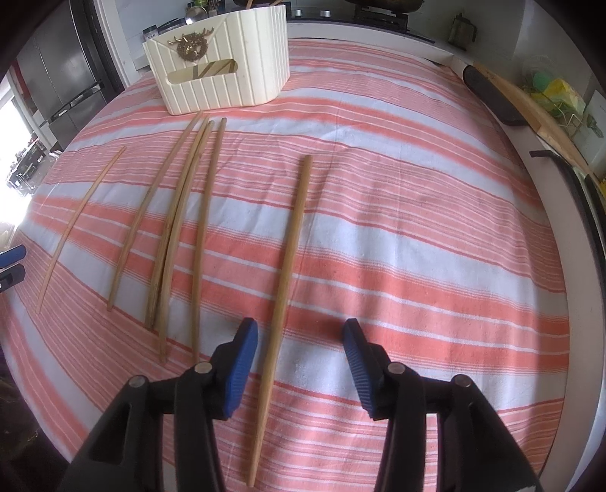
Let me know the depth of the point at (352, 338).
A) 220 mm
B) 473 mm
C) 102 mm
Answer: C
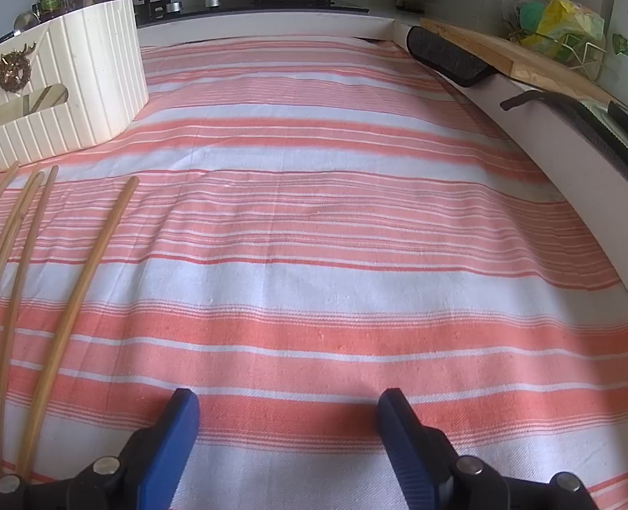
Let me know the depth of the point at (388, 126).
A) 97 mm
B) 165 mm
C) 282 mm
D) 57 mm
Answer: C
